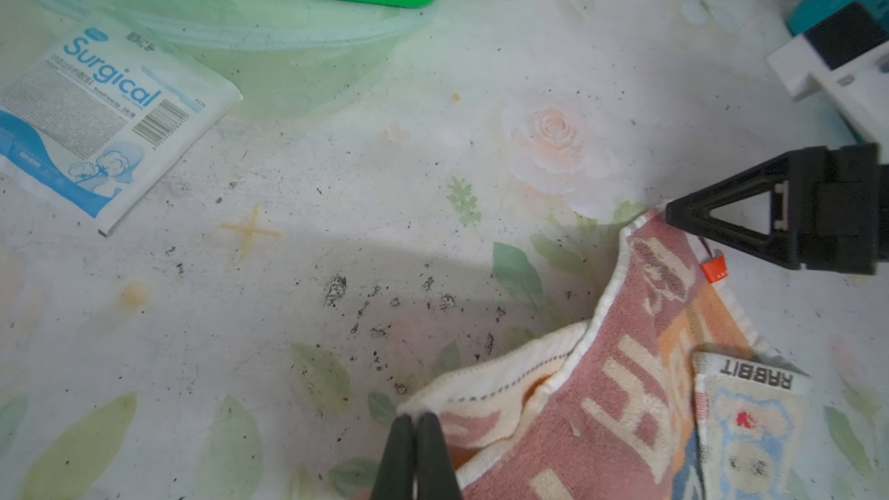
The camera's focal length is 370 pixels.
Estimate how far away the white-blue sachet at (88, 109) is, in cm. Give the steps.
Actual size: about 9.4 cm
Edge pixels: (38, 59), (157, 178)
Size in the image = sqrt((157 - 38)^2 + (178 - 59)^2) = 168 px
Distance = focal length * actual size / size in the image = 370 * 9.4 / 168 = 20.7 cm
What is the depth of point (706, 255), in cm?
29.3
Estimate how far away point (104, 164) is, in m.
0.201
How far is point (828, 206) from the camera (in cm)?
20.7
